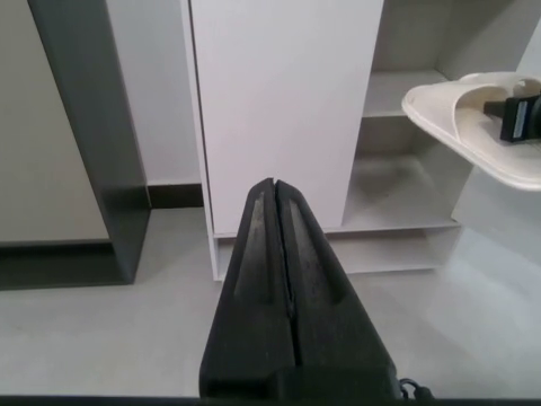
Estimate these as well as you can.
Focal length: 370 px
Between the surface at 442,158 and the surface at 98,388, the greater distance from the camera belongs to the surface at 442,158.
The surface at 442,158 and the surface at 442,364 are 42.5 centimeters apart.
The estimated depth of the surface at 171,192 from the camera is 102.0 centimeters.
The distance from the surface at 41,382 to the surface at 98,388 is 11.6 centimeters.
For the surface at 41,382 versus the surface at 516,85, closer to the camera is the surface at 516,85.
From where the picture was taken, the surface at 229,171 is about 66.2 centimeters away.
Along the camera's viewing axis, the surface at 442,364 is 71.9 centimeters out.
